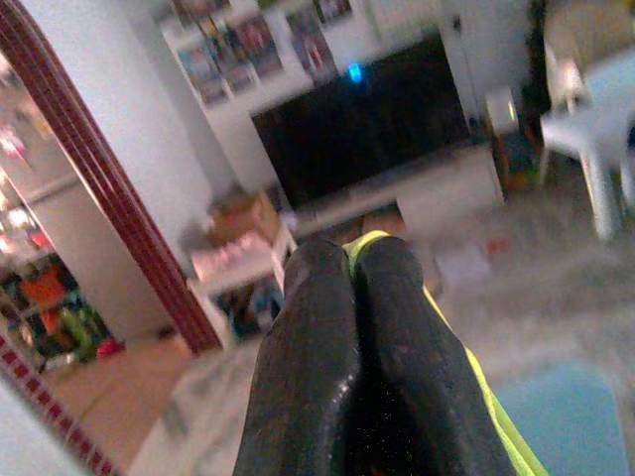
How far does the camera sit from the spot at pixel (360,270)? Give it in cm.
~8 cm
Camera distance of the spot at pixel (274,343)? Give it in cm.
~7 cm
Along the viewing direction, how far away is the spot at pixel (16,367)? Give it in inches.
~41 in
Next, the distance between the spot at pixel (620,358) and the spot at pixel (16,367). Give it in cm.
~161 cm
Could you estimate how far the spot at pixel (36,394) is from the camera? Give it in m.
~1.06 m
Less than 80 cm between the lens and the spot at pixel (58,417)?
no
